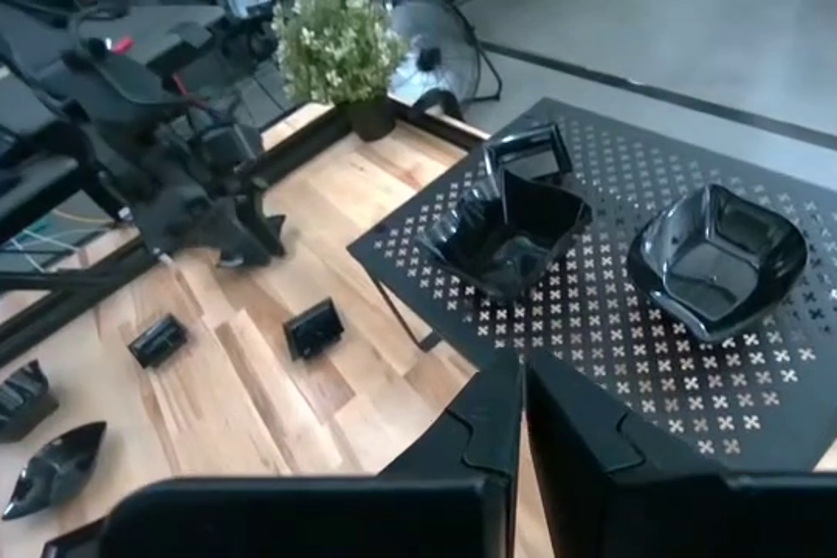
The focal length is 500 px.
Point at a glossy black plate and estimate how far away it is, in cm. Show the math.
Location: (719, 250)
Edges: (663, 213), (775, 306)
Span in pixels = sqrt((775 - 663)**2 + (306 - 213)**2) = 146 px
Real span ~ 7.7 cm
Distance = focal length * real span / span in pixels = 500 * 7.7 / 146 = 26.4 cm
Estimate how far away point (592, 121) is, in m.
0.419
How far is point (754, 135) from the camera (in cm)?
179.7
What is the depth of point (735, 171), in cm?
33.9
